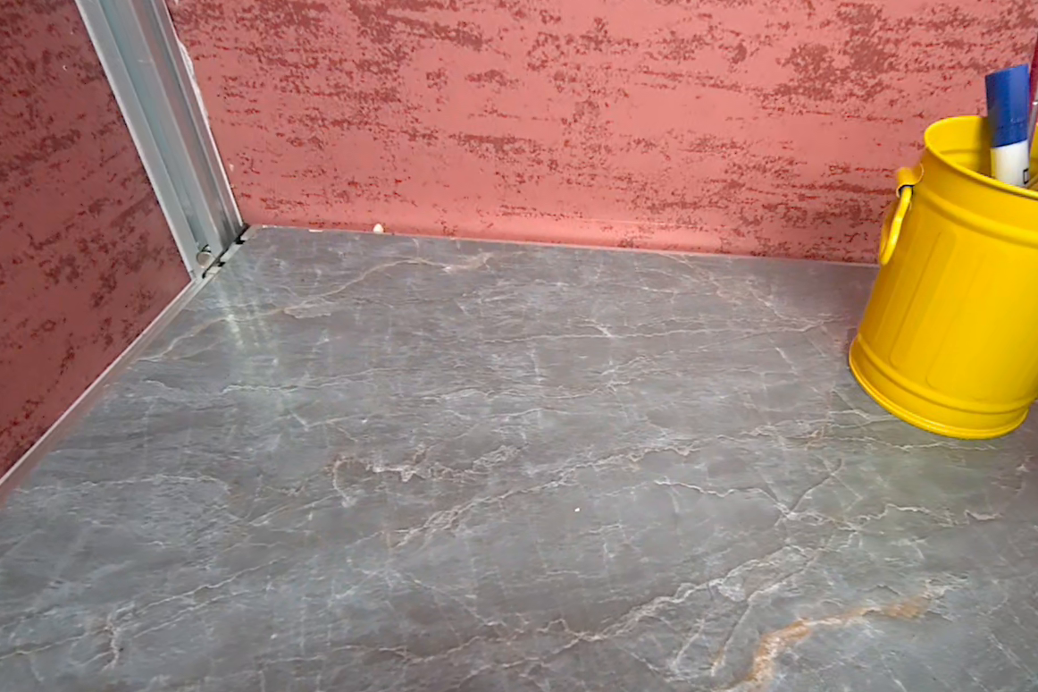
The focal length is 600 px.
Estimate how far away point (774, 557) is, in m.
0.245
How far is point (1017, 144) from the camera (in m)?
0.283
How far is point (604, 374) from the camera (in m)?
0.323
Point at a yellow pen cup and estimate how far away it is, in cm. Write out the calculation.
Pixel: (999, 260)
Edge pixels: (925, 429), (1034, 191)
Size in pixels = sqrt((1034 - 925)^2 + (429 - 191)^2) = 262 px
Physical size ≈ 11.3 cm
Depth = focal length * physical size / size in pixels = 600 * 11.3 / 262 = 25.9 cm
